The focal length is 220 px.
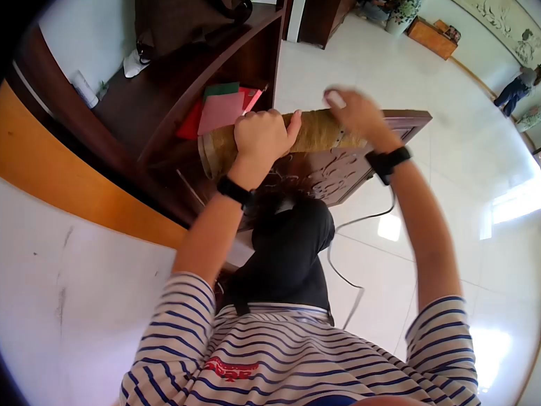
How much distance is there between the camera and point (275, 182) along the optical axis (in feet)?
1.876

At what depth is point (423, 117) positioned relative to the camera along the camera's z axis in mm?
414

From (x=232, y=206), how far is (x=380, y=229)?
2.889 ft

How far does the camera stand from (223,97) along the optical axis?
31.41 inches

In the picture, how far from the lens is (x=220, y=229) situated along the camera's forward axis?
310 millimetres

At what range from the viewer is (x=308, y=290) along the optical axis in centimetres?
50.4

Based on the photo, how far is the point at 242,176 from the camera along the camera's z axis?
12.68 inches

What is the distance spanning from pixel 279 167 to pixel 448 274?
16.08 inches

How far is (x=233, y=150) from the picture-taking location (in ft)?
1.152

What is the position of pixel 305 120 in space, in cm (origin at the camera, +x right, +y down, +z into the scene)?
(5.7, -14.4, 34.9)

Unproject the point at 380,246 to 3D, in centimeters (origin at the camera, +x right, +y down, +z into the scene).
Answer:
(55.4, 21.8, 97.1)

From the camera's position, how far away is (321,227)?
1.828 ft

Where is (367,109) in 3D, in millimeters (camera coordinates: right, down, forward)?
(158, -162, 315)

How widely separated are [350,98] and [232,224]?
286 mm

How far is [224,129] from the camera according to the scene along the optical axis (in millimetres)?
338

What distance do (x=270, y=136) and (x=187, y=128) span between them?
53.1 centimetres
